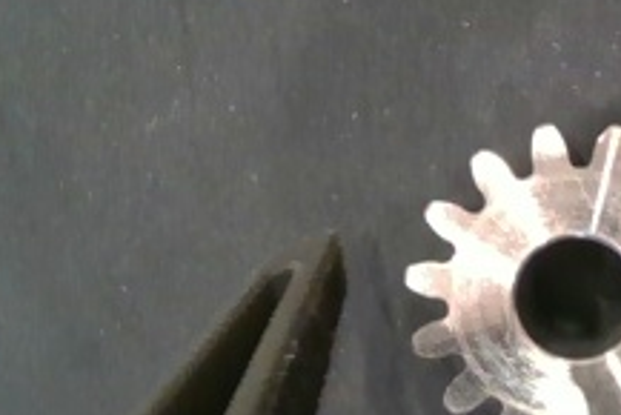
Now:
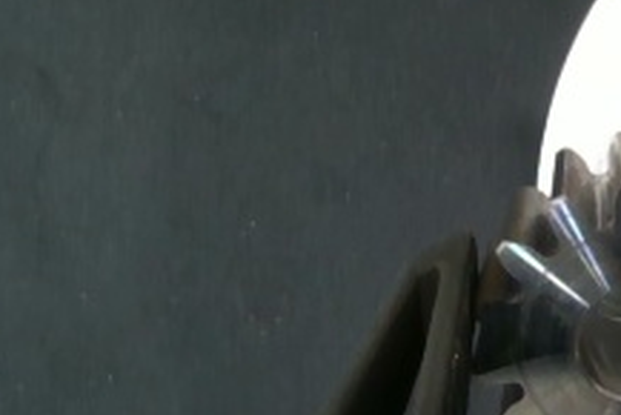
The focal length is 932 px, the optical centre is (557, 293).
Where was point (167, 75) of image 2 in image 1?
out of view
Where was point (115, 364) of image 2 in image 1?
[367, 99]
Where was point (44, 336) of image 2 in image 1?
[280, 45]
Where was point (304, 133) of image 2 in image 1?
out of view
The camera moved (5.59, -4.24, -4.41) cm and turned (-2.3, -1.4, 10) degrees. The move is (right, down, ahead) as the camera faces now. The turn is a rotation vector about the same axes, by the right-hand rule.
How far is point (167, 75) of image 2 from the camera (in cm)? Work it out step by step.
In image 1: out of view, so can't triangulate
Depth ~ 16.9 cm
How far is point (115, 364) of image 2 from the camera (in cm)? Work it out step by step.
In image 1: (367, 99)
Lens distortion: small
Corrected for the turn = (367, 99) rotated by (2.3, 1.4, -10) degrees = (355, 95)
Shift in y = 95 - 364 = -269 px
Pixels from centre = 95 - 293 = -198 px
Depth = (focal length * move down - pixels from centre * move ahead) / shift = (932 * (-4.24) - (-198) * (-4.41)) / (-269) = (-3951.68 - 873.18) / (-269) = -4824.86 / (-269) = 17.9 cm
